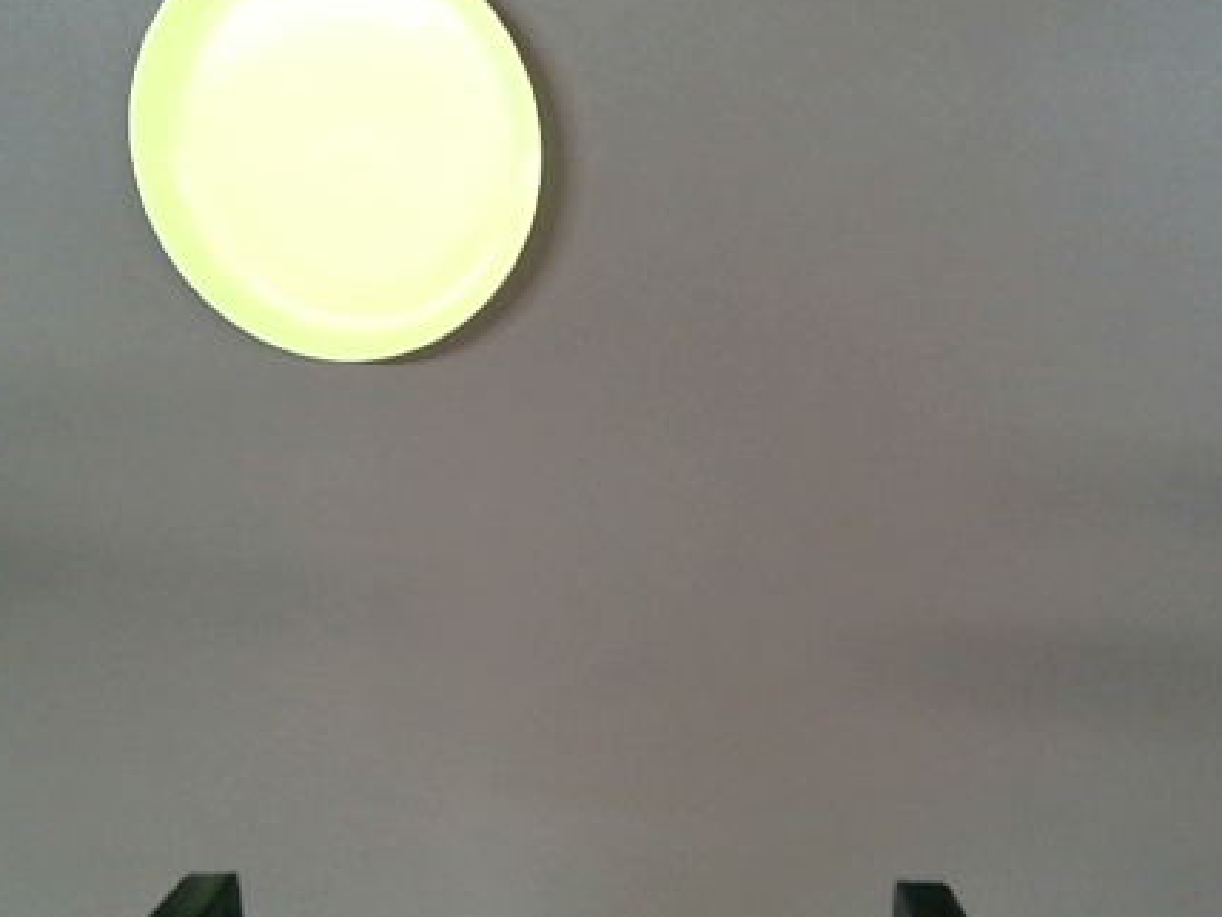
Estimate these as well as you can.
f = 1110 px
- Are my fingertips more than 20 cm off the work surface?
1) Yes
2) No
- 1) Yes
